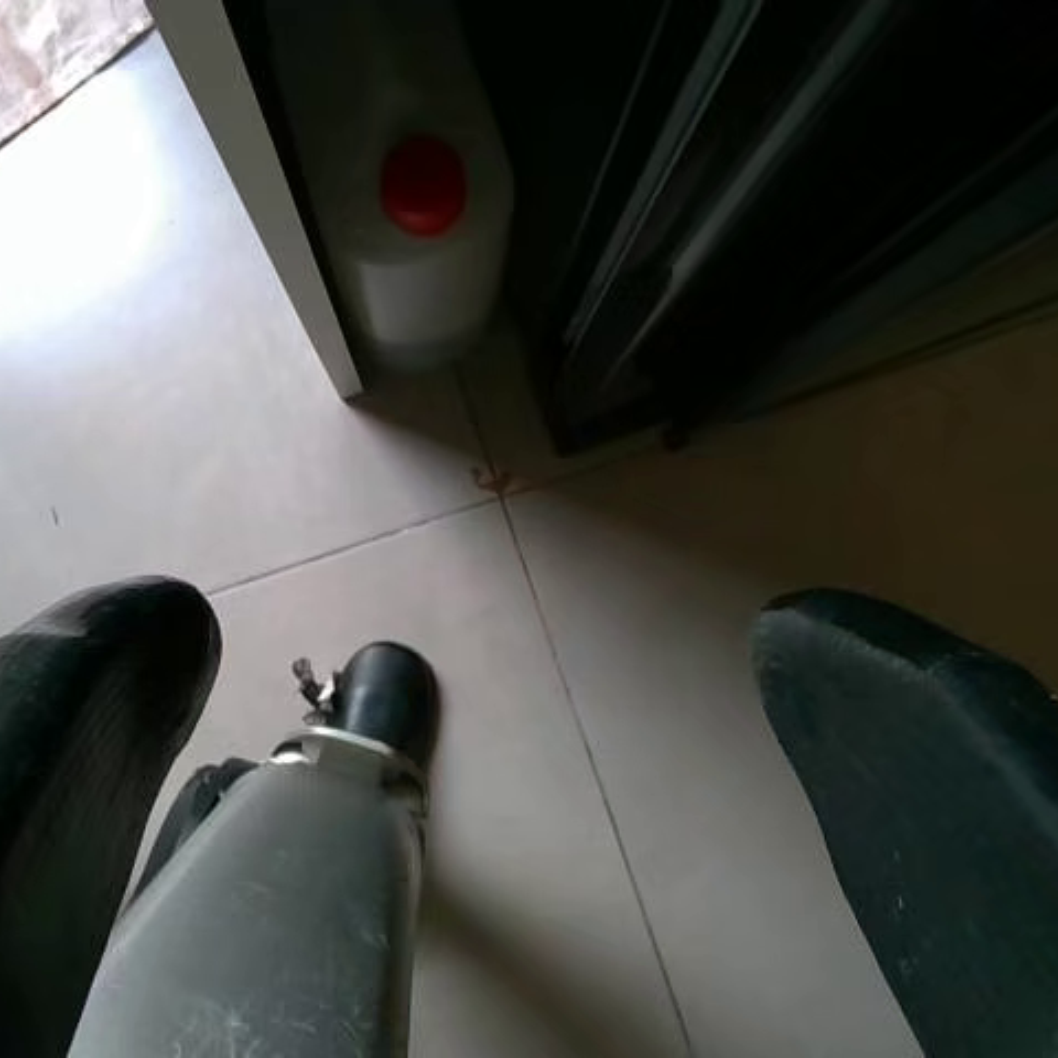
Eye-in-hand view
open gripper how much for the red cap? about 4.2 centimetres
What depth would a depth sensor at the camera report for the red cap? about 43.5 centimetres
